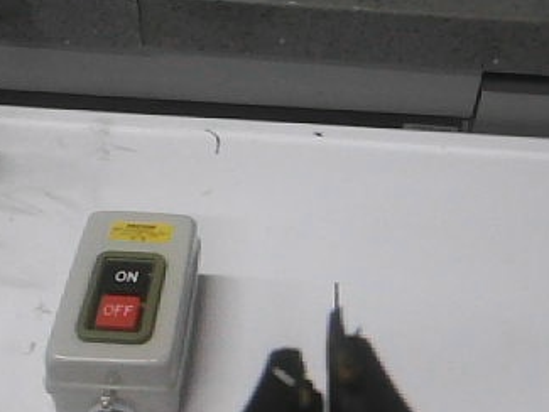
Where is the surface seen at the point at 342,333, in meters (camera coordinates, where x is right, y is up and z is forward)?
(0.036, -0.067, 0.440)

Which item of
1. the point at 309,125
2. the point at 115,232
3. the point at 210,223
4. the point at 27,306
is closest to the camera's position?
the point at 115,232

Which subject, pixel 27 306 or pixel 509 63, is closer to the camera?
pixel 27 306

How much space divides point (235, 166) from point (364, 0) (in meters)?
0.132

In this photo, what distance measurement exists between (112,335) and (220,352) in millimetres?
78

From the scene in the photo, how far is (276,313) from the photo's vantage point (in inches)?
17.66

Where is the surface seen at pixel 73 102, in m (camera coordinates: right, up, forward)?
(-0.141, 0.073, 0.588)

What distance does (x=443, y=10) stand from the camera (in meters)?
0.503

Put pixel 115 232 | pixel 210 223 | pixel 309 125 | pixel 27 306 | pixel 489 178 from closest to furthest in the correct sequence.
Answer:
pixel 115 232 < pixel 27 306 < pixel 210 223 < pixel 489 178 < pixel 309 125

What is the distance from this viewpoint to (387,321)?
44.6 centimetres

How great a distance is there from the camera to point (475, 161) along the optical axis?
547mm

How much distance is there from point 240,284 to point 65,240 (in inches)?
4.16

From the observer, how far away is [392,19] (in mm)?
502

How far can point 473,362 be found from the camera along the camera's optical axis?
42.7cm

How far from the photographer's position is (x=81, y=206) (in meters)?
0.503

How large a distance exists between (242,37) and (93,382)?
0.798 feet

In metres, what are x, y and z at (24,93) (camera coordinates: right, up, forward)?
(-0.172, 0.077, 0.579)

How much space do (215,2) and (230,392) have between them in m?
0.235

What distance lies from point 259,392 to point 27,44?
0.502m

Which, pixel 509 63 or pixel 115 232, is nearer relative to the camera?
pixel 115 232

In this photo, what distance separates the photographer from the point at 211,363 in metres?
0.423

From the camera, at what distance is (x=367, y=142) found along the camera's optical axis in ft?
1.836

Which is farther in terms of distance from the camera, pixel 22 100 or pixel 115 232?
pixel 22 100
